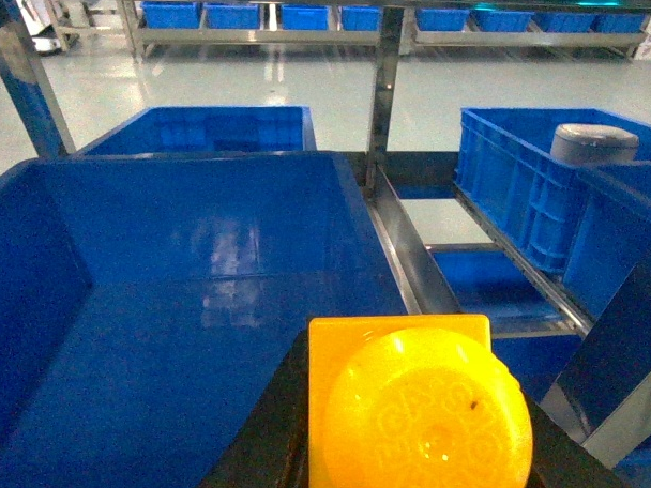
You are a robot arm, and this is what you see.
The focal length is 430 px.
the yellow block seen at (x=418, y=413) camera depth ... 2.4 inches
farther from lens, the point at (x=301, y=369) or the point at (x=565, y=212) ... the point at (x=565, y=212)
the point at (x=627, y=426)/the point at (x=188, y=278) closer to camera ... the point at (x=627, y=426)
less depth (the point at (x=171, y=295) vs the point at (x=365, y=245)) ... the point at (x=365, y=245)
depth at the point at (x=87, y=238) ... 20.9 inches
